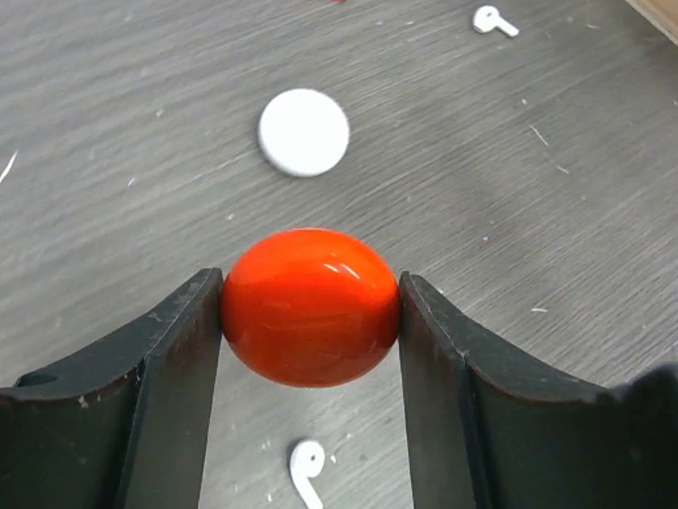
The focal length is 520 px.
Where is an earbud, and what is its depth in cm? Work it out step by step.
Position in the image: (308, 454)
Edge pixels: (307, 440), (307, 505)
Apparent size = 505 - 440 = 65 px
Physical size ~ 2.8 cm
Depth = focal length * physical size / apparent size = 520 * 2.8 / 65 = 22.4 cm
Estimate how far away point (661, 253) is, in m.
0.325
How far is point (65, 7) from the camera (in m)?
0.288
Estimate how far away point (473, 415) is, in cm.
7.6
